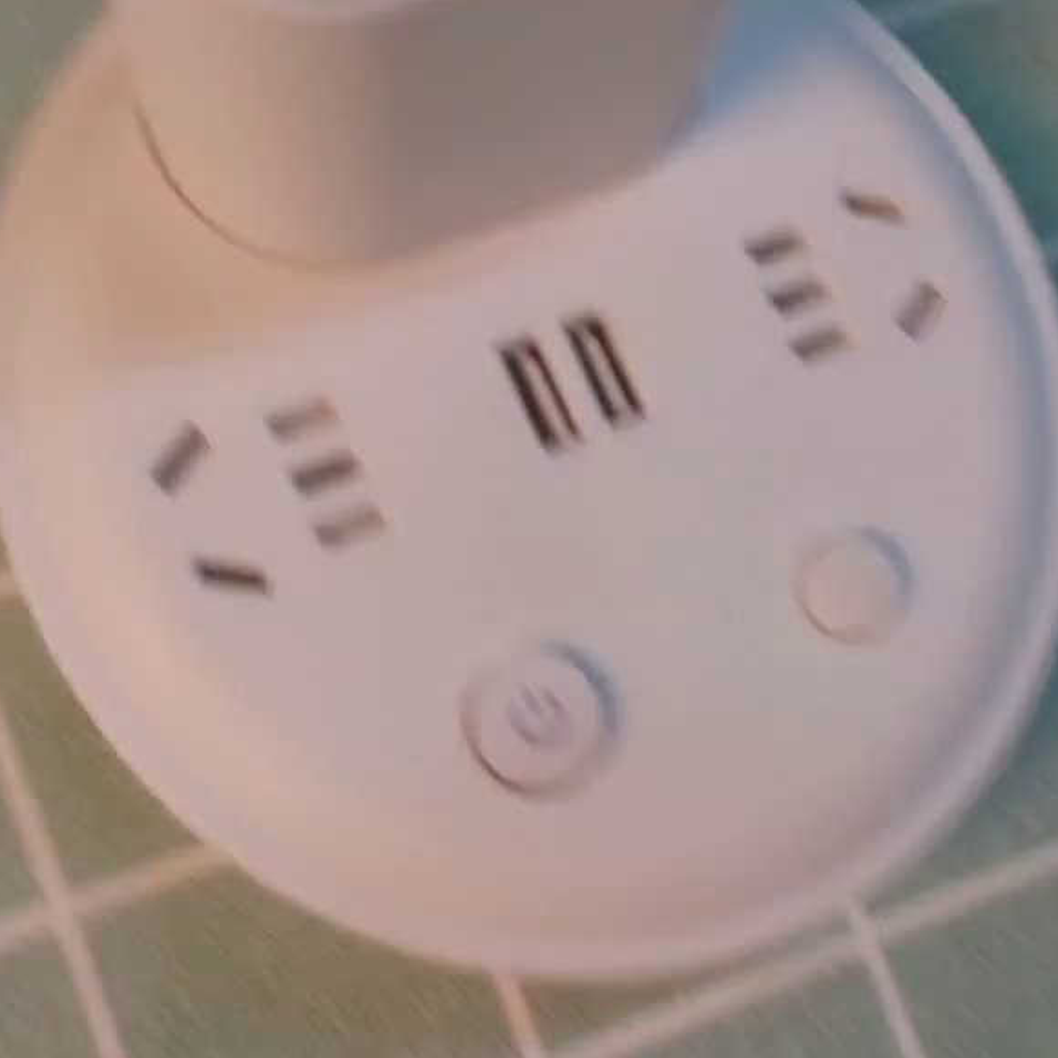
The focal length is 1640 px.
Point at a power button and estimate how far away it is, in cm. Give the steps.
Position in the image: (540, 717)
Edge pixels: (498, 660), (577, 779)
Span in pixels = sqrt((577 - 498)^2 + (779 - 660)^2) = 143 px
Real span ≈ 1.5 cm
Distance from the camera = focal length * real span / span in pixels = 1640 * 1.5 / 143 = 17.2 cm
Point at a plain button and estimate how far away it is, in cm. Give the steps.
Position in the image: (856, 584)
Edge pixels: (822, 548), (886, 635)
Span in pixels = sqrt((886 - 822)^2 + (635 - 548)^2) = 108 px
Real span ≈ 1.2 cm
Distance from the camera = focal length * real span / span in pixels = 1640 * 1.2 / 108 = 18.2 cm
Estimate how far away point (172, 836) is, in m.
0.197
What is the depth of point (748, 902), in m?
0.181
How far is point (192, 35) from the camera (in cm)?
13.7
